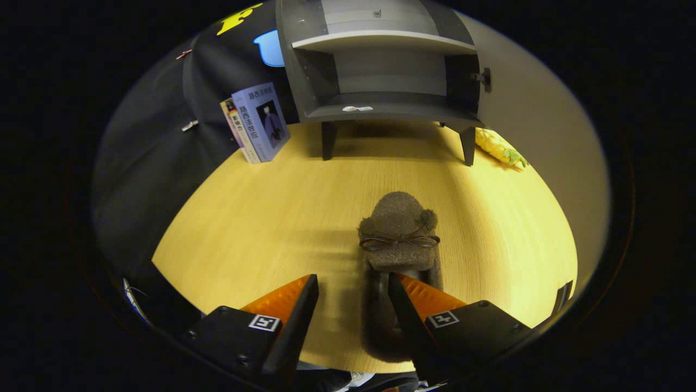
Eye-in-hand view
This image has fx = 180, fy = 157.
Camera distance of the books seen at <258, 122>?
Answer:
Approximately 0.375 meters.
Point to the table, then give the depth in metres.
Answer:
<261, 218>, 0.311 meters
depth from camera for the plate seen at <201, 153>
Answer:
This photo doesn't show any plate.
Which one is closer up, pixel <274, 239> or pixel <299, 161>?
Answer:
Closer: pixel <274, 239>
